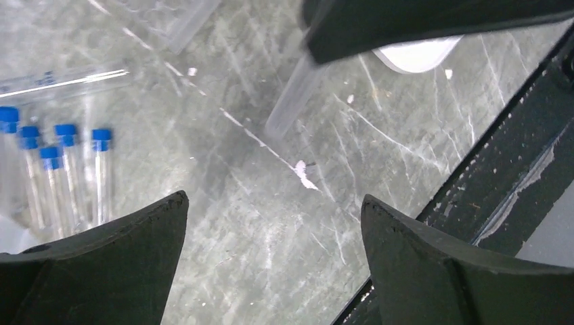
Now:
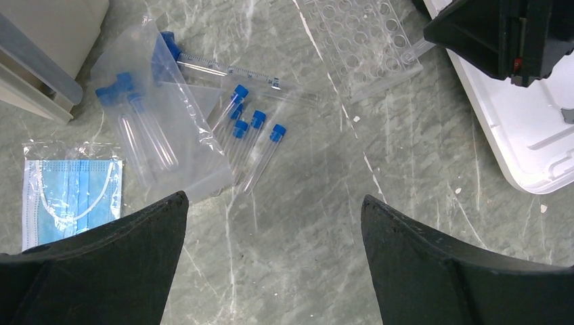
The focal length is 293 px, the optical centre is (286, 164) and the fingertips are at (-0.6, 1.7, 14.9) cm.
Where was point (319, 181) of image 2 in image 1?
[185, 167]
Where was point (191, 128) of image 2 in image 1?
out of view
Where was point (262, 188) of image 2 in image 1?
[124, 209]
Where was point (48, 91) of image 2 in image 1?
out of view
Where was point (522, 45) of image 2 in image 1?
out of view
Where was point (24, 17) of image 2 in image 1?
out of view
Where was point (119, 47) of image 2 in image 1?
out of view
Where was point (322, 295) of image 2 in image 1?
[253, 280]
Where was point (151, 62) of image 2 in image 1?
out of view
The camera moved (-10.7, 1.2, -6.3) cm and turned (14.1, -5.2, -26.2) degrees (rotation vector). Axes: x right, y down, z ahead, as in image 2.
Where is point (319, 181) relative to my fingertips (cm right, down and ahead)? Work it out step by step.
Same point in image 1: (185, 167)
Lens distortion: small
With the camera's turn undone = (185, 167) rotated by (-14.1, 5.2, 26.2) degrees = (205, 198)
Shift in x = 205 - 319 = -114 px
Pixels from centre = 205 - 286 = -81 px
Depth = (focal length * move right - pixels from centre * move ahead) / shift = (293 * (-10.7) - (-81) * (-6.3)) / (-114) = (-3135.1 - 510.3) / (-114) = -3645.4 / (-114) = 32.0 cm
Right of the camera = (x - centre x) * depth / focal length = (319 - 286) * 32.0 / 293 = 3.6 cm
Down from the camera = (y - centre y) * depth / focal length = (181 - 164) * 32.0 / 293 = 1.9 cm
From the fingertips = (right, down, depth) - fingertips = (3.6, 1.9, 32.0) - (-0.6, 1.7, 14.9) = (4.2, 0.2, 17.1) cm
Between the fingers? no
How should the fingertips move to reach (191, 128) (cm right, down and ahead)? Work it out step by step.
Same point in image 1: out of view, so can't triangulate
Estimated depth: about 28.3 cm
Right of the camera = (x - centre x) * depth / focal length = (191 - 286) * 28.3 / 293 = -9.2 cm
Down from the camera = (y - centre y) * depth / focal length = (128 - 164) * 28.3 / 293 = -3.5 cm
From the fingertips = (right, down, depth) - fingertips = (-9.2, -3.5, 28.3) - (-0.6, 1.7, 14.9) = (-8.6, -5.2, 13.4) cm
Between the fingers? no
